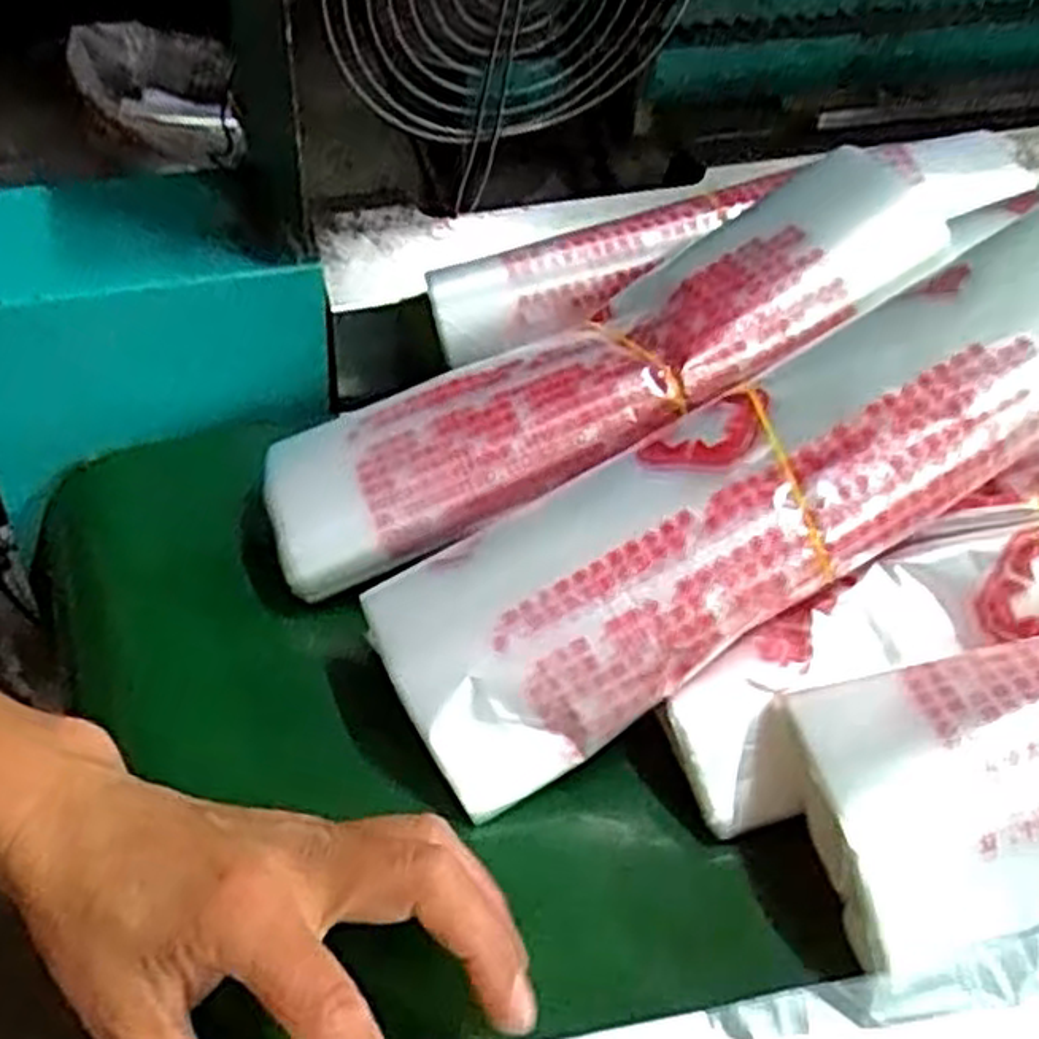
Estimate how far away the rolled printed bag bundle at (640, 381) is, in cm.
45.7
